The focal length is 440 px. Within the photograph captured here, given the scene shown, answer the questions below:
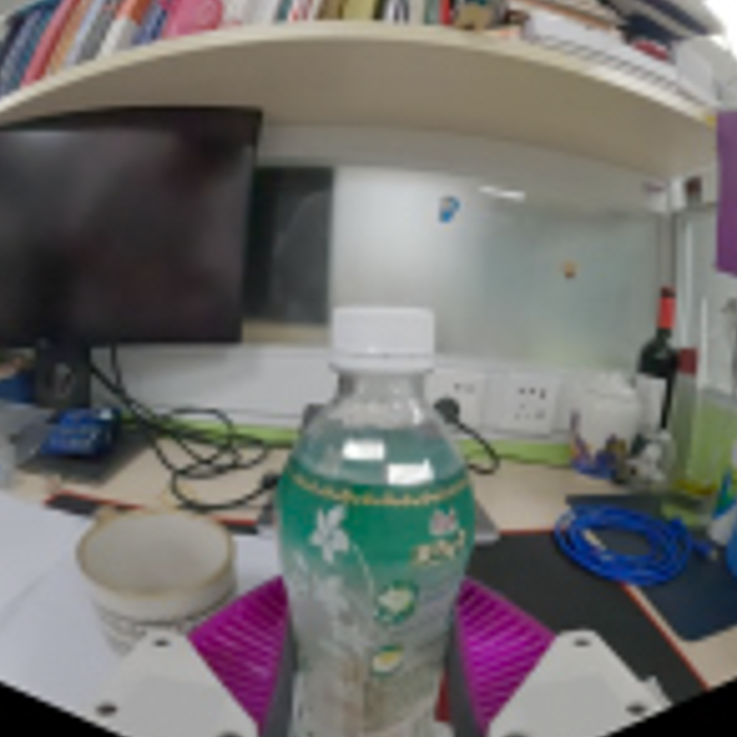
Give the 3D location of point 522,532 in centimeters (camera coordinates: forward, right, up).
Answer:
(41.5, 16.0, -16.7)

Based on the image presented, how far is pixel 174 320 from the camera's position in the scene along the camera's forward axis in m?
0.52

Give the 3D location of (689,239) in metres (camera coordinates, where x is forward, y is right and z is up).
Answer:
(0.531, 0.500, 0.211)

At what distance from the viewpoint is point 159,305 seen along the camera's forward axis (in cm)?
51.0

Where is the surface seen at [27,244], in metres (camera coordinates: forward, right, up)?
(0.429, -0.443, 0.172)

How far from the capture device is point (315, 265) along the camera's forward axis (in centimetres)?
61.0

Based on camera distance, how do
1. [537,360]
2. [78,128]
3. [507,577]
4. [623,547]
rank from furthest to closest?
[537,360], [78,128], [623,547], [507,577]

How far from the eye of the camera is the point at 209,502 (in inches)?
17.10

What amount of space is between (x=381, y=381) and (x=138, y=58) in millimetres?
455

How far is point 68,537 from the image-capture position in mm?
306

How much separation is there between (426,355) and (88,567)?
0.649 ft

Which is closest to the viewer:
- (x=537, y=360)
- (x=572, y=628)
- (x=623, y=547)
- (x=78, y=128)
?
(x=572, y=628)

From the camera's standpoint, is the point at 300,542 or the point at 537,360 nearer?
the point at 300,542

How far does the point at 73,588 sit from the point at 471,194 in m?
0.65

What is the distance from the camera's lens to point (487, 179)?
580 mm

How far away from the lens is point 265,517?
396mm

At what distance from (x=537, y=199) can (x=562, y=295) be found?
14.8 centimetres

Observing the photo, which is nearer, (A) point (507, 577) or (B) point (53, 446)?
(A) point (507, 577)

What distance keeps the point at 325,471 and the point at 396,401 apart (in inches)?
0.98

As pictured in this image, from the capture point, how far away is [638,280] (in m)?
0.60

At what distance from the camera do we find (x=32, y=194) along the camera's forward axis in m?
0.41

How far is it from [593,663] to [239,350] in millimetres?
578

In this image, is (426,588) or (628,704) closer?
(628,704)
